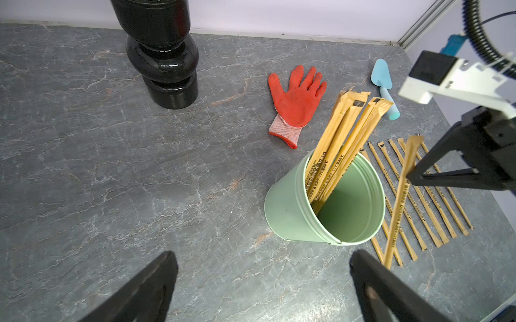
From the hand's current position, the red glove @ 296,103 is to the right.
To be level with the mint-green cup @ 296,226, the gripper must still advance 3.9 inches.
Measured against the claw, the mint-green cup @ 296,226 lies right.
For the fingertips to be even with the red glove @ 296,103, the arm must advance 14.4 inches.
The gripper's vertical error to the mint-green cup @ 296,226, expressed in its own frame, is 3.2 inches down.
